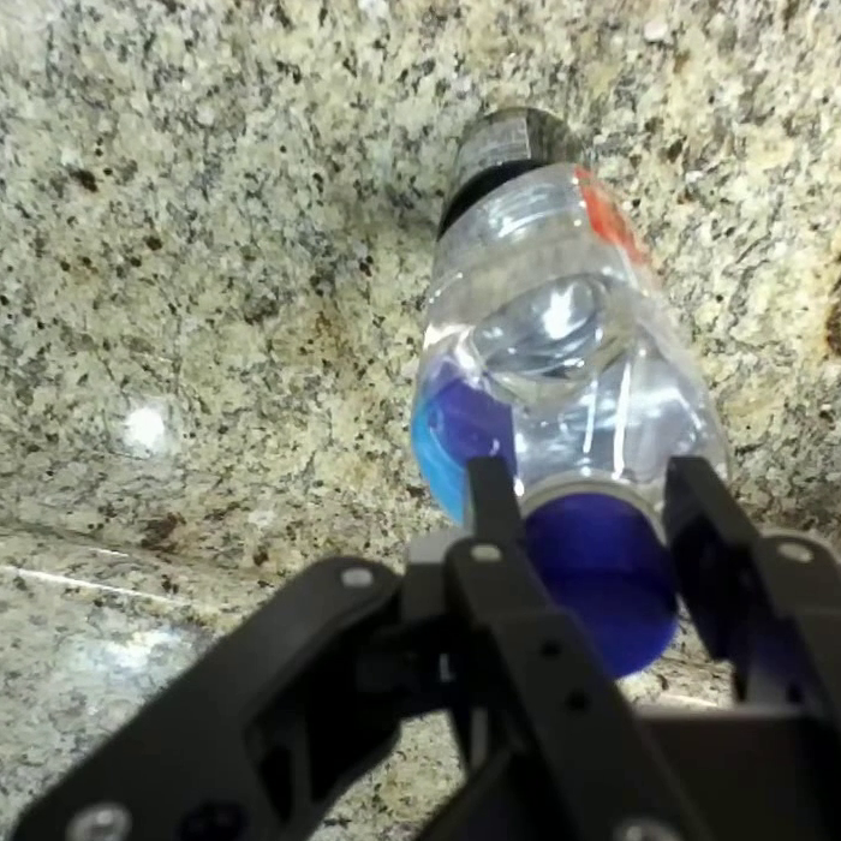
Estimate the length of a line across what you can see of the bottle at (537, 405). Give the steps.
Real span ≈ 6.6 cm
Opposite edges: (418, 463), (683, 336)
Span in pixels = √((683 - 418)² + (463 - 336)²) = 294 px
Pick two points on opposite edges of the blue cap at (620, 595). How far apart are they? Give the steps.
Real span ≈ 3.3 cm
Opposite edges: (564, 495), (656, 657)
Span in pixels = √((656 - 564)² + (657 - 495)²) = 186 px
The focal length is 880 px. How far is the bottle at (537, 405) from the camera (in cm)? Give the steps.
Distance = focal length × real span / span in pixels = 880 × 6.6 / 294 = 19.8 cm
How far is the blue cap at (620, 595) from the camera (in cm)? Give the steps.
Distance = focal length × real span / span in pixels = 880 × 3.3 / 186 = 15.6 cm
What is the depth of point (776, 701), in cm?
11.2
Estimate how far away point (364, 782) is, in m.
0.465
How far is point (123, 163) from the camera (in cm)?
42.2
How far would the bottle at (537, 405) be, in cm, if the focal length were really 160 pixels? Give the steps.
Distance = focal length × real span / span in pixels = 160 × 6.6 / 294 = 3.6 cm
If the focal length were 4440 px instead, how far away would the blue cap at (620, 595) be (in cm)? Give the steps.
Distance = focal length × real span / span in pixels = 4440 × 3.3 / 186 = 78.8 cm
